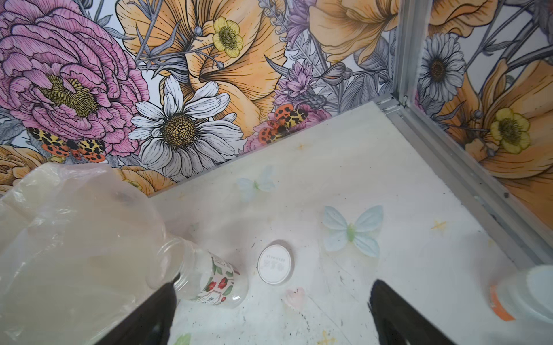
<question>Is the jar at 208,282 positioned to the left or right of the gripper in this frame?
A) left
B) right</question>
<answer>A</answer>
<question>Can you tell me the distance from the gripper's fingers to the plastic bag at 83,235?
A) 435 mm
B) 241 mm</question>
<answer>B</answer>
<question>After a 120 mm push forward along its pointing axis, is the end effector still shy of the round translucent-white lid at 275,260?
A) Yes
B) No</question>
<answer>A</answer>
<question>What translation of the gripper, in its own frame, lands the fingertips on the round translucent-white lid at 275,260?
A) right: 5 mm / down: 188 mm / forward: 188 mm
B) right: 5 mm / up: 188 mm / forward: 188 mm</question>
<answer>A</answer>
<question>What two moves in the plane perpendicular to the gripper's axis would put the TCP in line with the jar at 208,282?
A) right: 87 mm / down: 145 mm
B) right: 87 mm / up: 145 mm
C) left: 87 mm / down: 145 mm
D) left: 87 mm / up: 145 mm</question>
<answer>C</answer>
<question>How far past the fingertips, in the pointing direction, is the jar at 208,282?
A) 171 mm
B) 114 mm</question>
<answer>B</answer>
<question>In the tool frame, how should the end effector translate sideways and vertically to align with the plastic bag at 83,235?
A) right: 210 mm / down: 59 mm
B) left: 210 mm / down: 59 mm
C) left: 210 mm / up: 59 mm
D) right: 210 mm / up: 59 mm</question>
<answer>B</answer>
